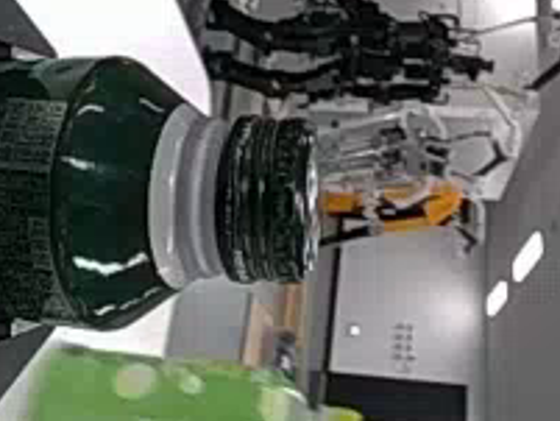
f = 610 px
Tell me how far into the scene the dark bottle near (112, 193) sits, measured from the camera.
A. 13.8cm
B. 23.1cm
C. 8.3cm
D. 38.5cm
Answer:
A
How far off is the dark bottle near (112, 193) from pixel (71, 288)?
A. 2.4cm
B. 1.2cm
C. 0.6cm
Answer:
A
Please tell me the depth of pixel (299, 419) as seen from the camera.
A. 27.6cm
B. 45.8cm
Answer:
A
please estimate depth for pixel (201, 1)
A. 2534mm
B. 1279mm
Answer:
A
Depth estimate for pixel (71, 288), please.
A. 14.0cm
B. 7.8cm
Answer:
A
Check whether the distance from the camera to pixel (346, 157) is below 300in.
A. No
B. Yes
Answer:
B
